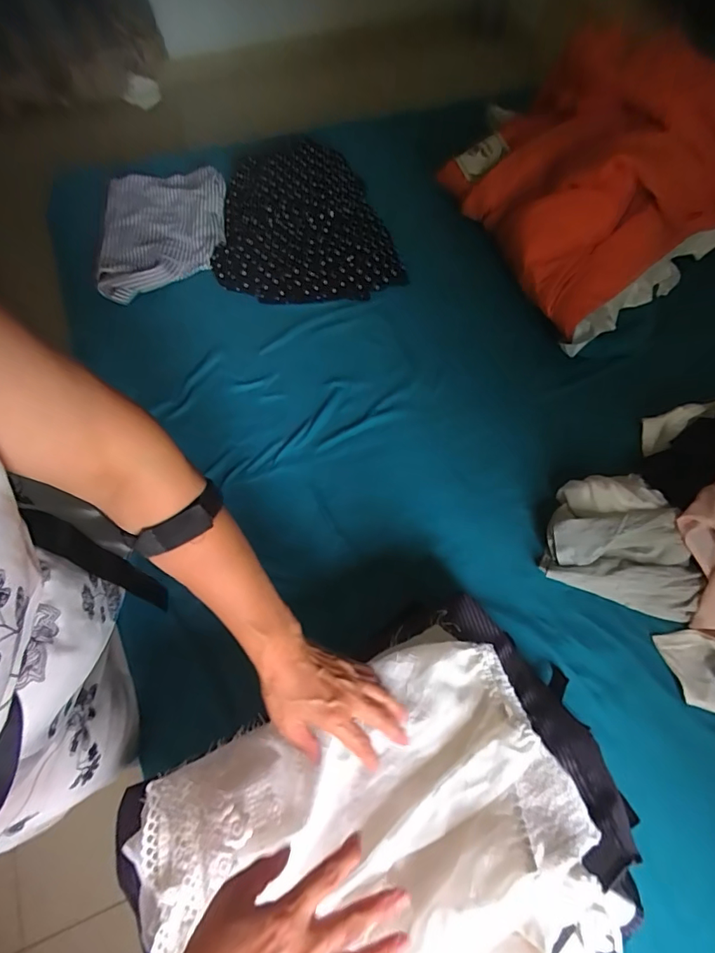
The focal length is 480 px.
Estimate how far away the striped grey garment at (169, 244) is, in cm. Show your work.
Edges: (129, 174), (128, 304)
Actual size ≈ 28.2 cm
Size in pixels = √((129 − 128)² + (304 − 174)²) = 130 px
Distance from the camera = focal length × actual size / size in pixels = 480 × 28.2 / 130 = 104.1 cm
